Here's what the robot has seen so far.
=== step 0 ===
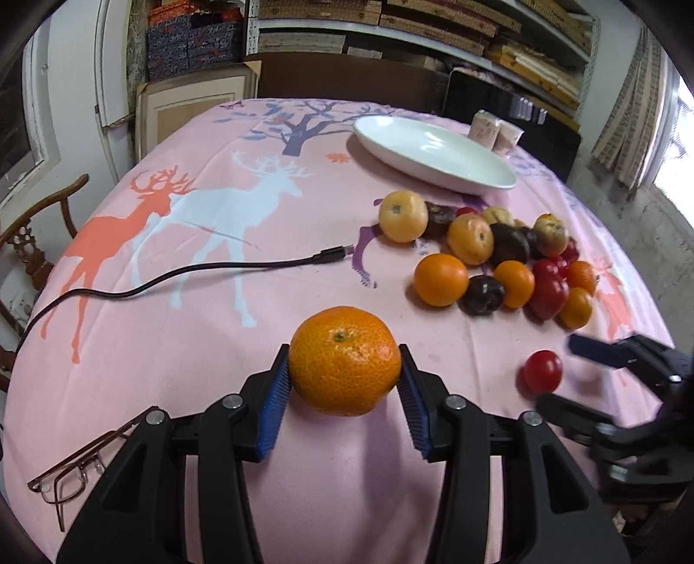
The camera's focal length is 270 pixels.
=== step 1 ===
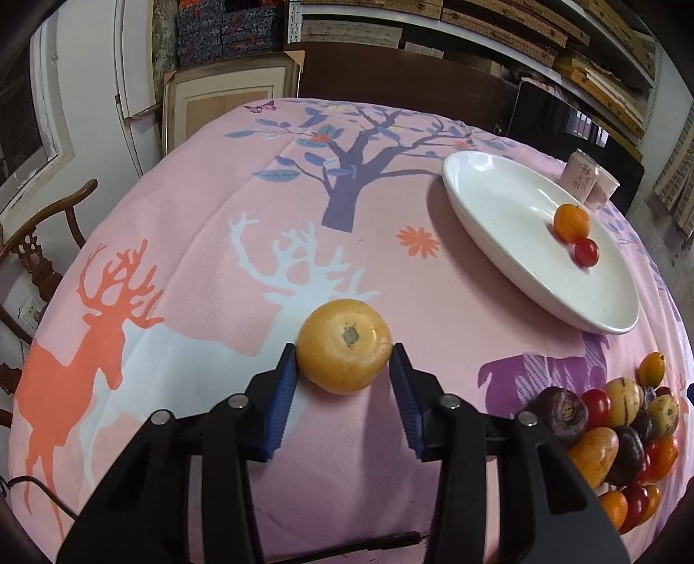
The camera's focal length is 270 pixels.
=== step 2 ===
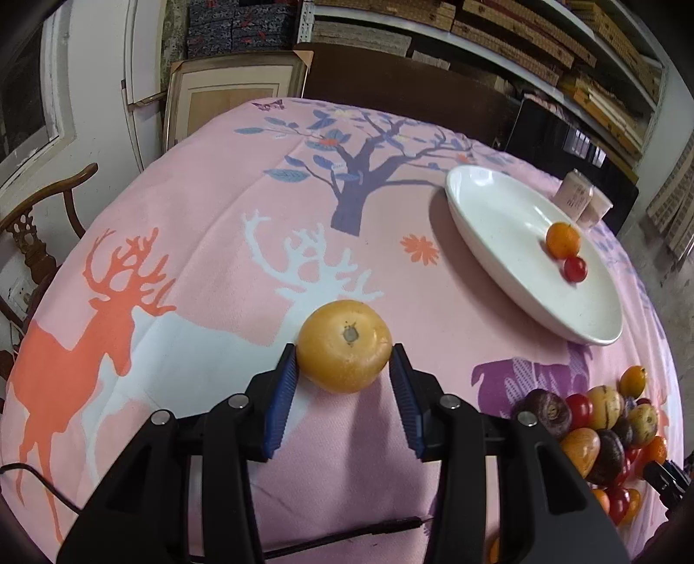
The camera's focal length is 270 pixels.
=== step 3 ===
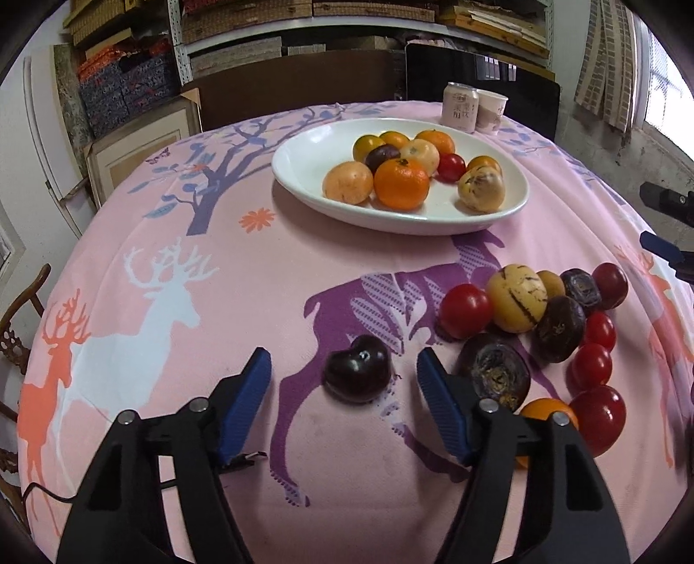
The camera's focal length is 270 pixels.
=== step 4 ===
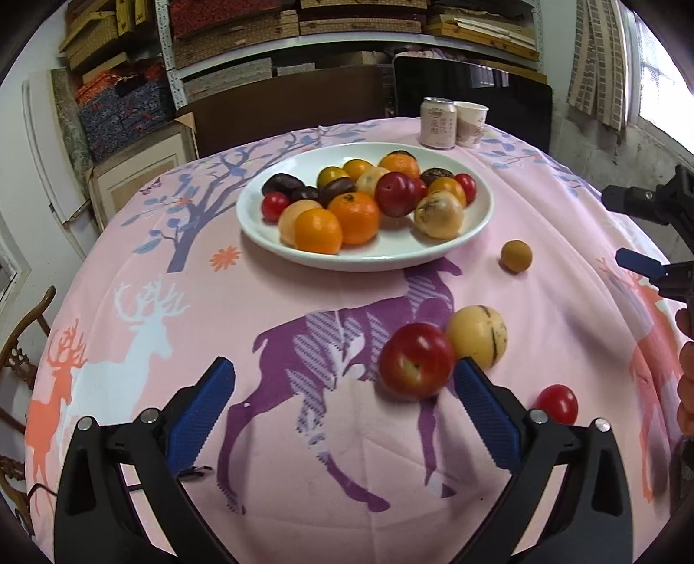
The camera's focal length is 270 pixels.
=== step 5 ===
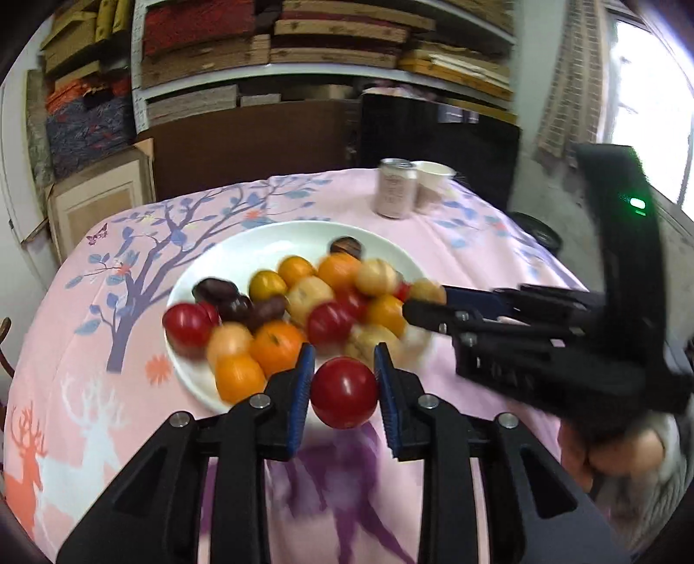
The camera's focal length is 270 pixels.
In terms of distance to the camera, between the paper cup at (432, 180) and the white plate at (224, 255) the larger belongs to the paper cup.
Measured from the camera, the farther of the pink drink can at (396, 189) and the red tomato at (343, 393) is the pink drink can.
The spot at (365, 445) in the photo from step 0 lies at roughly 113 millimetres from the camera.
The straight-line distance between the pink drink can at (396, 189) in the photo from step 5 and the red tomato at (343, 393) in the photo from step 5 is 360 millimetres.
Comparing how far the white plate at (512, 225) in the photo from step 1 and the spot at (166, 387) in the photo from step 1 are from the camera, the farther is the white plate at (512, 225) in the photo from step 1.
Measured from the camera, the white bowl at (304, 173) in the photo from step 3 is 244 millimetres away.
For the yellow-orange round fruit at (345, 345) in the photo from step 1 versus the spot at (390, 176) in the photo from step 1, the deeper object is the spot at (390, 176) in the photo from step 1.
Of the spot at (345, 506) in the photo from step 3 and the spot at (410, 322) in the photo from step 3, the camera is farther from the spot at (410, 322) in the photo from step 3.
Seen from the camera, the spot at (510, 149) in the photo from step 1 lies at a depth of 399 millimetres.
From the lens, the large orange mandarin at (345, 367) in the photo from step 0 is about 90 millimetres away.
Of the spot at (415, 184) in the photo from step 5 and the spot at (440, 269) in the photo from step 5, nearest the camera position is the spot at (440, 269) in the photo from step 5.
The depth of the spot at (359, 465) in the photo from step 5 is 158 millimetres.
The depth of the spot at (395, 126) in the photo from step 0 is 401 millimetres.
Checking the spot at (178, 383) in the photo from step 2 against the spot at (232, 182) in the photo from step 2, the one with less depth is the spot at (178, 383) in the photo from step 2.
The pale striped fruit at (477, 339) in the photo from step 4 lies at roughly 128 millimetres from the camera.
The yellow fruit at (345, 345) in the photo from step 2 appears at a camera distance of 105 millimetres.
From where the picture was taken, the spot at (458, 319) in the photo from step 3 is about 131 millimetres away.
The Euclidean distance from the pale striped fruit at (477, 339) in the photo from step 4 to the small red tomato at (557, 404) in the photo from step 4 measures 62 millimetres.
